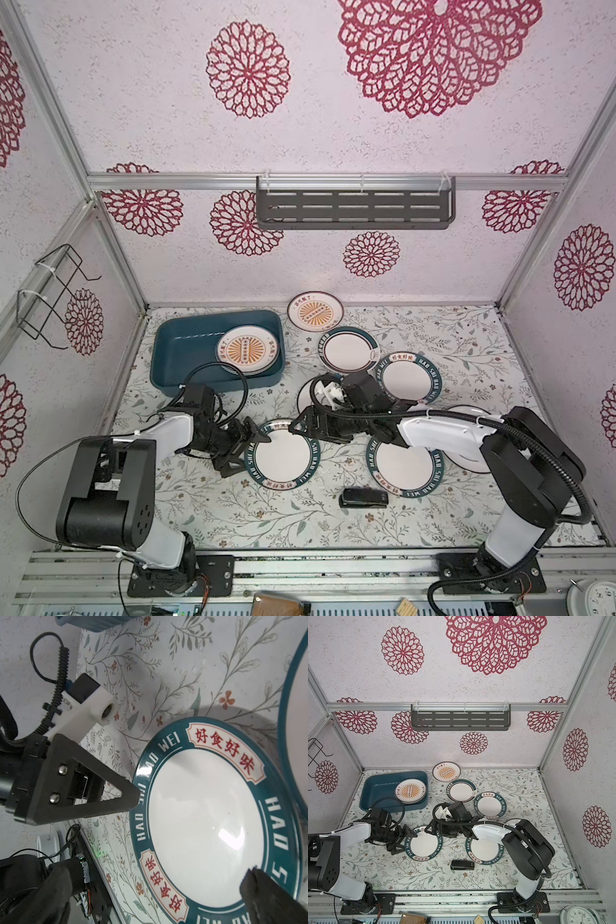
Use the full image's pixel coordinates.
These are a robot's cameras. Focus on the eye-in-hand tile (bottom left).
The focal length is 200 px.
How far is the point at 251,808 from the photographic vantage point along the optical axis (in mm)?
145

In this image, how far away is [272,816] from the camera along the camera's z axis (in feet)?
0.429

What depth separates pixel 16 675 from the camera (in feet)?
1.520

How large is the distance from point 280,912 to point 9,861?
0.394m

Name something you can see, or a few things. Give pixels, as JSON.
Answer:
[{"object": "thin black cable", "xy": [31, 653]}]

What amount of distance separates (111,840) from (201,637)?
0.290 m

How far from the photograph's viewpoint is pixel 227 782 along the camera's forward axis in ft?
0.528

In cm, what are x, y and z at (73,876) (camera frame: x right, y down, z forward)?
(-14.6, 18.1, 36.0)

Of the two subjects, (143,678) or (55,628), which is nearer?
(143,678)

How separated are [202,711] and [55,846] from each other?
0.502m

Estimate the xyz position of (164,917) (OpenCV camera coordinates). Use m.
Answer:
(0.012, 0.157, 0.223)

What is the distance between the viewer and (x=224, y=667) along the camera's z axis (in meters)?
0.163

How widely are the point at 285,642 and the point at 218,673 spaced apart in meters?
0.051

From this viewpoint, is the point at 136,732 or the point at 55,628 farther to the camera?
the point at 55,628

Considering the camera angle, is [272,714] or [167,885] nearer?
[272,714]

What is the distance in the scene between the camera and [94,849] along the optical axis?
37.9cm

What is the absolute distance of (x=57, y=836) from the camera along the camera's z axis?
53.1 cm

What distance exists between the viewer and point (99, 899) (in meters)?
0.337
